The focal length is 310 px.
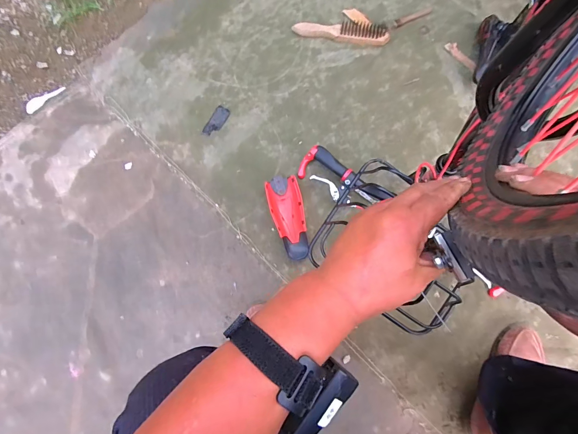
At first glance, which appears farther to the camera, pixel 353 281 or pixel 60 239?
pixel 60 239

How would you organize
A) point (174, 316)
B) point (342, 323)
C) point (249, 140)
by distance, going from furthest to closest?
point (249, 140) > point (174, 316) > point (342, 323)

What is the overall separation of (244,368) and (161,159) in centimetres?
69.5

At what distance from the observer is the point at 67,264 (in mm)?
752

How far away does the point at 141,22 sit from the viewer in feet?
2.841

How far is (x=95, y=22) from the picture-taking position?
2.832 feet

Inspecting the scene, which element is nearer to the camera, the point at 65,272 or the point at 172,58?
the point at 65,272

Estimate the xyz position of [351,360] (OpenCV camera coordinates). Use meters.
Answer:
(0.139, 0.321, 0.697)

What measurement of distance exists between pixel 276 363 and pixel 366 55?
848 mm

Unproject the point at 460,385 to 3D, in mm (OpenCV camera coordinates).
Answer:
(383, 376, 696)

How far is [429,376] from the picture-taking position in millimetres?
690

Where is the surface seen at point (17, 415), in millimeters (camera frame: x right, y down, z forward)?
(-610, 445, 698)

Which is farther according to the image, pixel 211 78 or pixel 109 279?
pixel 211 78

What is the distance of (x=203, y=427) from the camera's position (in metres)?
0.191

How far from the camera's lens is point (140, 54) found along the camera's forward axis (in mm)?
841

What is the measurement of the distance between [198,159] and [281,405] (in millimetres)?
680

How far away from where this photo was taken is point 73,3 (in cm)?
86.4

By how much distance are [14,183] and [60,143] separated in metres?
0.143

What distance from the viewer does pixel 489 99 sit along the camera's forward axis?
404 millimetres

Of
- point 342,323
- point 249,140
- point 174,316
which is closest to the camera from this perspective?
point 342,323

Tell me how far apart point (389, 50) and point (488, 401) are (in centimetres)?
84.0

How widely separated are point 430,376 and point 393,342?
11.2 cm

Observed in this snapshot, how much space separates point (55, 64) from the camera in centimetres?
84.2
